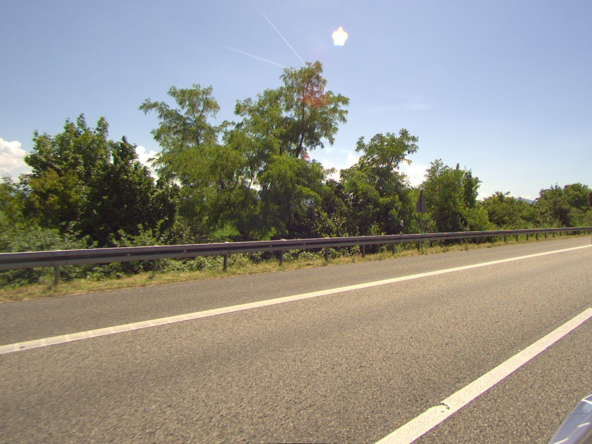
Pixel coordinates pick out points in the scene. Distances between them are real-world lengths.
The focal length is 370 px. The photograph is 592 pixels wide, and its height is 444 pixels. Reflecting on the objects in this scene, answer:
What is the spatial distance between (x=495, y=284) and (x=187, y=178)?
46.2ft

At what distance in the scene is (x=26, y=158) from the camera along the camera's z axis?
42.0ft

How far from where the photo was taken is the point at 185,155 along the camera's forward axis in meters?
15.4

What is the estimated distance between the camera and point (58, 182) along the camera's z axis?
11.4 m

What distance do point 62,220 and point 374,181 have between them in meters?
14.2

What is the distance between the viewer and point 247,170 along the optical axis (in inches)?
648

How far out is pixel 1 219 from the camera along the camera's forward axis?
412 inches

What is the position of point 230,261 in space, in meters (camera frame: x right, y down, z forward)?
(-2.17, 1.26, 12.25)

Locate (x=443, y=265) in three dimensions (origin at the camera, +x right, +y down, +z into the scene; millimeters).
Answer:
(4599, 1291, 11452)

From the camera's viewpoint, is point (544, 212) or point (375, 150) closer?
point (375, 150)

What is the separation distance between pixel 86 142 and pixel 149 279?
27.7 feet

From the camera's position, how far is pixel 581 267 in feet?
36.5

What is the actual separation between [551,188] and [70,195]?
5075 centimetres

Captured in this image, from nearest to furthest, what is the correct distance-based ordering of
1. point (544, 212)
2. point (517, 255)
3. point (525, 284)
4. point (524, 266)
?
point (525, 284) → point (524, 266) → point (517, 255) → point (544, 212)

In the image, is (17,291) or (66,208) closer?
(17,291)

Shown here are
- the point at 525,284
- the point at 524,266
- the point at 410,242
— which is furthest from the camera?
the point at 410,242

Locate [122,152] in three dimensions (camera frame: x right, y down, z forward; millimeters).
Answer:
(-6034, -2316, 12828)

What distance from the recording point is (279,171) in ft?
48.0

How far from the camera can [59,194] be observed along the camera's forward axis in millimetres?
11251

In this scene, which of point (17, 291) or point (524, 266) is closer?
point (17, 291)

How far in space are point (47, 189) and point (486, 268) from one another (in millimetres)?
14067

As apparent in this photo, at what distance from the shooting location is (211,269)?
9.95m

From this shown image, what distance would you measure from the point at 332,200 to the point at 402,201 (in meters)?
4.93
